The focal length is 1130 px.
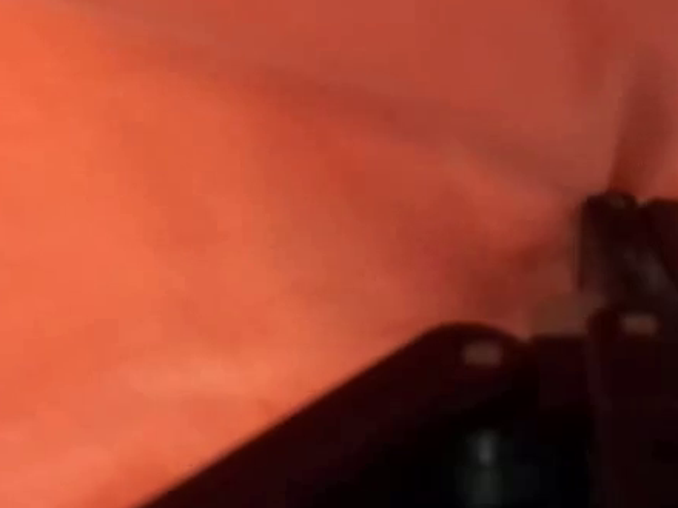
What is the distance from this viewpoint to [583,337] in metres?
0.127

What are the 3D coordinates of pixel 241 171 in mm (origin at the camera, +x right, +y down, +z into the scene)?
(-13, -11, 151)

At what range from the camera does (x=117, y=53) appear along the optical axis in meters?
0.143

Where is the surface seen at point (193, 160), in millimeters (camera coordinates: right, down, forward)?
(-19, -12, 150)

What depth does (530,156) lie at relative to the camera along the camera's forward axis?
0.509 feet

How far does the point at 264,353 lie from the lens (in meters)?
0.160

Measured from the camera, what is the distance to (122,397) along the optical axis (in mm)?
160

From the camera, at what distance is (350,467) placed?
104 mm

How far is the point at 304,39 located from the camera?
14.6cm

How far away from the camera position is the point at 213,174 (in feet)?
0.495

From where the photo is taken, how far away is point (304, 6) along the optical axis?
14.5 cm

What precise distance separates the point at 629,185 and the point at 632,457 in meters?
0.071

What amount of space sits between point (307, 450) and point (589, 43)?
7.4cm

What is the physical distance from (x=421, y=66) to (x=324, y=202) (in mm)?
23

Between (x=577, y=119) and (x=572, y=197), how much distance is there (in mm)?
12

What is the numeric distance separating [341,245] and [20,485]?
5.5 centimetres

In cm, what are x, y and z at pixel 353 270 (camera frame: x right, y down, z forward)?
(0.2, 0.2, 15.8)

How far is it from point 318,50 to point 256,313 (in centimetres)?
3.8
